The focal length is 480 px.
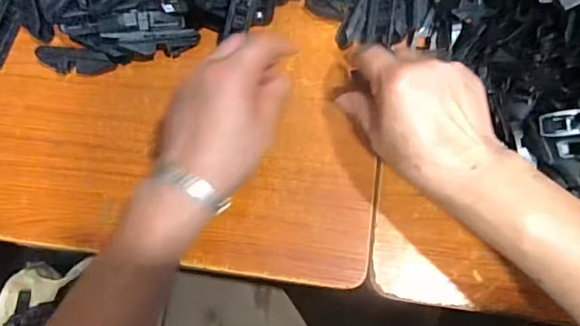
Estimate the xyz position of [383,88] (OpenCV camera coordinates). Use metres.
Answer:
(0.062, -0.050, 0.329)

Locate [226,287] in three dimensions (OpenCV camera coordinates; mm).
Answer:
(-64, 126, 478)

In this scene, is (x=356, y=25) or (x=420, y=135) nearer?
(x=420, y=135)

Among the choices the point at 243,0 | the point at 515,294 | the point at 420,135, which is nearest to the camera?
the point at 420,135

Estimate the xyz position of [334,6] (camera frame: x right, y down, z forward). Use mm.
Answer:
(39, -139, 432)

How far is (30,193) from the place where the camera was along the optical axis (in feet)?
1.336

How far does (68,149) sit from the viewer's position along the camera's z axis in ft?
1.378

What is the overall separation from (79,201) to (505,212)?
12.95 inches

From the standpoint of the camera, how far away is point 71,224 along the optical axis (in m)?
0.395

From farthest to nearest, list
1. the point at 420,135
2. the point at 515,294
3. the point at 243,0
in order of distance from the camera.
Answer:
the point at 243,0 → the point at 515,294 → the point at 420,135

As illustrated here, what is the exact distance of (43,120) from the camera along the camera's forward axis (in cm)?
42.9

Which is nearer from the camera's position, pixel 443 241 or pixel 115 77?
pixel 443 241

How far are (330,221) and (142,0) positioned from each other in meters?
0.253

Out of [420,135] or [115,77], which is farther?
[115,77]

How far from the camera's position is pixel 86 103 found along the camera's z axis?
43.2cm

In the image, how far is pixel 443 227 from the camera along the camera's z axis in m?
0.389

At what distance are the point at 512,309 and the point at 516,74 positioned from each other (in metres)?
0.185

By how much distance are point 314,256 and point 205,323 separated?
146 mm

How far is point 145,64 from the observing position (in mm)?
441

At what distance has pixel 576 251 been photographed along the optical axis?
0.915 feet

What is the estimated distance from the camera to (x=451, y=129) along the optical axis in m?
0.316

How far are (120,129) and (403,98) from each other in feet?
0.818

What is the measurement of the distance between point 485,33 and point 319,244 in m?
0.221
